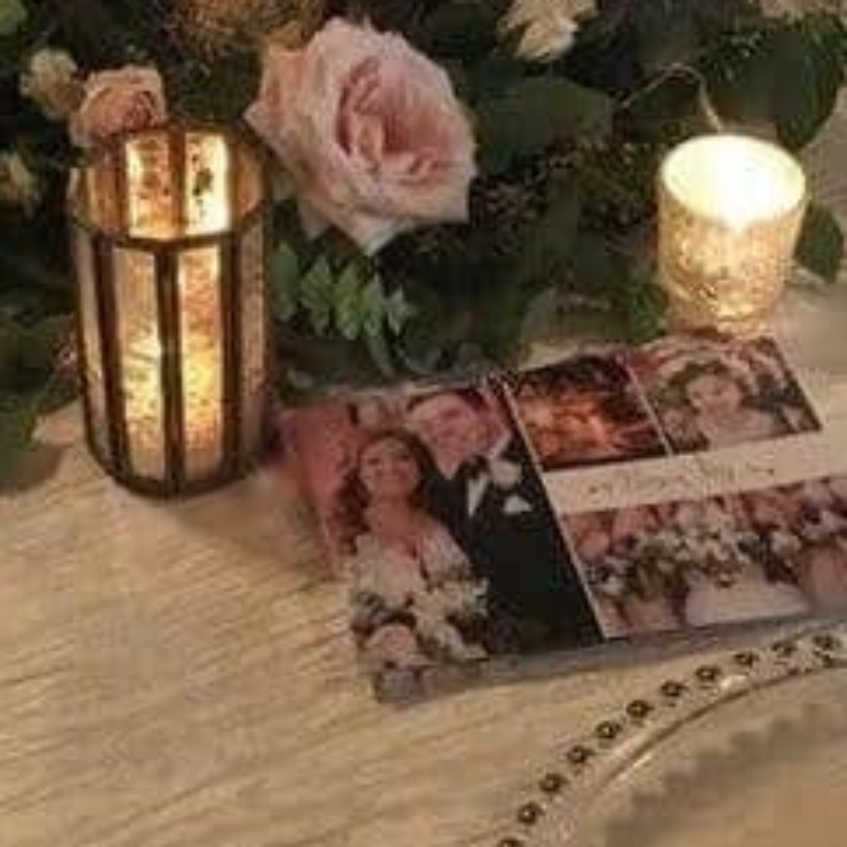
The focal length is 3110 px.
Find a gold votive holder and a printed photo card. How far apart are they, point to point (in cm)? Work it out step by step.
Gold votive holder: at (173, 306), depth: about 98.7 cm
Printed photo card: at (582, 505), depth: about 101.9 cm
Gap in the image plane: about 15.0 cm
Depth gap = 101.9 - 98.7 = 3.2 cm
Straight-line distance = sqrt(gap in the image plane^2 + depth gap^2) = sqrt(15.0^2 + 3.2^2) = 15.3 cm
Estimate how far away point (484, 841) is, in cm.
92.7
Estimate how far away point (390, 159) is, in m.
1.026
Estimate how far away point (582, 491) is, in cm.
102.4
